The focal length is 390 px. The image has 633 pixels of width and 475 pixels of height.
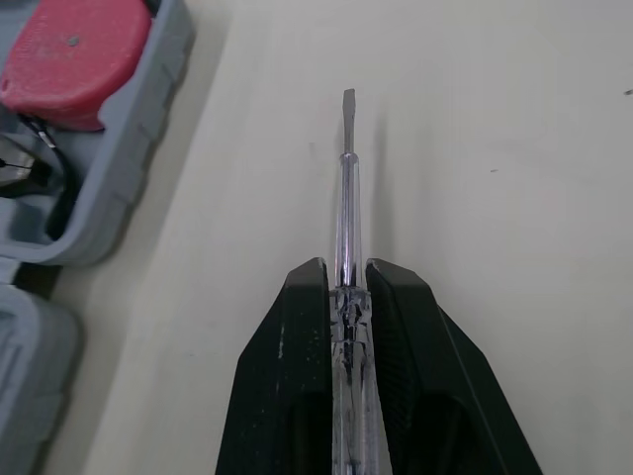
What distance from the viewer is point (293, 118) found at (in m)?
0.140

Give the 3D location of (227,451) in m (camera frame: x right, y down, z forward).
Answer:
(-0.013, 0.030, 0.055)

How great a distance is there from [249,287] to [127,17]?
114 millimetres

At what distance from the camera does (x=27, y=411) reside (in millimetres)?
106

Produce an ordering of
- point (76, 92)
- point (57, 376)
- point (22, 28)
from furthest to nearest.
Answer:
1. point (22, 28)
2. point (76, 92)
3. point (57, 376)

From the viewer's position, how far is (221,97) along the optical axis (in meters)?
0.147

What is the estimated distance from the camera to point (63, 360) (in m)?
0.116

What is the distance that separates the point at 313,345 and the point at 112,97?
123 millimetres

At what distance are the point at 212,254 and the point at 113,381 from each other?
1.93 inches

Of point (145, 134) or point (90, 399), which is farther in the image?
point (145, 134)

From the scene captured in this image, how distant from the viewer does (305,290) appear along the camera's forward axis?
3.04 inches

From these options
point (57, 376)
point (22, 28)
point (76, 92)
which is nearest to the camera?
point (57, 376)

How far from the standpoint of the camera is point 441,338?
2.58 inches

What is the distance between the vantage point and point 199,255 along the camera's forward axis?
0.128 metres

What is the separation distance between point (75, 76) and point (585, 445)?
7.59 inches

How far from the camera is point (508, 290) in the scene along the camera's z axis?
0.353 ft

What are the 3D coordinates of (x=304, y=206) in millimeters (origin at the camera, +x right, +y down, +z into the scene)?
(-4, -12, 128)

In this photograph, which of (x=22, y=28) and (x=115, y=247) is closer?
(x=115, y=247)

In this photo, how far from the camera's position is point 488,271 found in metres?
0.110

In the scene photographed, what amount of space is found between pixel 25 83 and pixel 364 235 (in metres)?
0.138

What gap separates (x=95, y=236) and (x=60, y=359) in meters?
0.039

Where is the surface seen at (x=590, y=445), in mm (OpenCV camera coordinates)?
(66, 49, 93)
